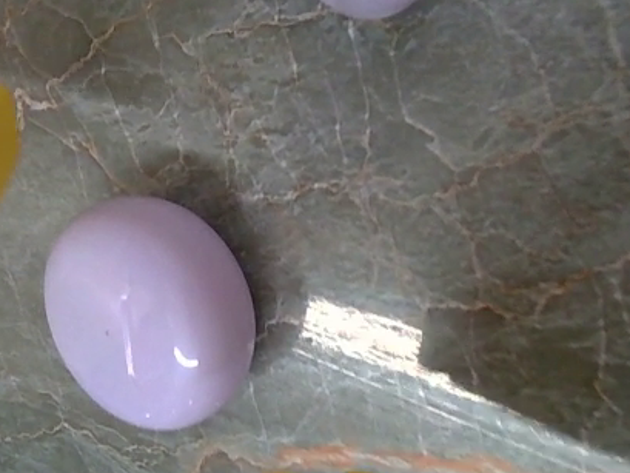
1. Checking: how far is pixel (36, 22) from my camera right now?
About 13.5 cm.
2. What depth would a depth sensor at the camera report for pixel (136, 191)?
About 13.3 cm.
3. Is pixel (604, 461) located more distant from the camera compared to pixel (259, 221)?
no
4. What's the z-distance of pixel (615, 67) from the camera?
Roughly 8.3 cm.
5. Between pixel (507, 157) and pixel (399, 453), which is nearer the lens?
pixel (507, 157)
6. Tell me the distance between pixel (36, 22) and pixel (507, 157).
Estimated: 10.6 cm.
